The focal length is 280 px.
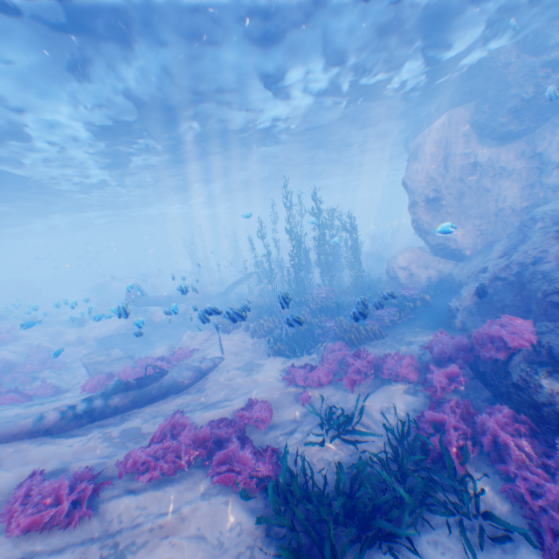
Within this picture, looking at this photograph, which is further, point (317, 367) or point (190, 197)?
point (190, 197)

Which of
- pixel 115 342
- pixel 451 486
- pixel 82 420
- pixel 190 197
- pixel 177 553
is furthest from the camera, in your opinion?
pixel 190 197

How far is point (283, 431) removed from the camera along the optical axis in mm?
7520

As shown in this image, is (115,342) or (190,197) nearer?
(115,342)

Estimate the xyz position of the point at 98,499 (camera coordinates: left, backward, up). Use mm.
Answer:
(3508, -5410, -4252)

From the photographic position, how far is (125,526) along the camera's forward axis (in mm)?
4934

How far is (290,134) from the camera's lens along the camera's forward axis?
2097 centimetres

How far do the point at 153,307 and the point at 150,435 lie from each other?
2201 cm

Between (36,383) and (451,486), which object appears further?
(36,383)

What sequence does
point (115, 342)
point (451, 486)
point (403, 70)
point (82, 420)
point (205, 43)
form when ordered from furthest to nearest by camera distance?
point (115, 342), point (403, 70), point (205, 43), point (82, 420), point (451, 486)

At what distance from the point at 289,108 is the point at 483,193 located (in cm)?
1182

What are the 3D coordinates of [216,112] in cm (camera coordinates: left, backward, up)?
(360, -1590, 951)

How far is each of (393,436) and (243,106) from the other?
16.9 metres

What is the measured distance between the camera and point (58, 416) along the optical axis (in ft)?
25.4

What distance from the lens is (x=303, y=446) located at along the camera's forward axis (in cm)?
681

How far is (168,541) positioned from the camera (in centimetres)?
476

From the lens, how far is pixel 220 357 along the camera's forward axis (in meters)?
13.0

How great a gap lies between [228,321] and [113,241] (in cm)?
7818

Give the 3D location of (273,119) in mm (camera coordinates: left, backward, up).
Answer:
(366, -18000, 10322)

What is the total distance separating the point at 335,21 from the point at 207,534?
51.4ft

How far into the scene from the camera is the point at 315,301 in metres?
15.8

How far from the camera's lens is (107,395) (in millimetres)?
8844

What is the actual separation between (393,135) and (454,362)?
79.3ft
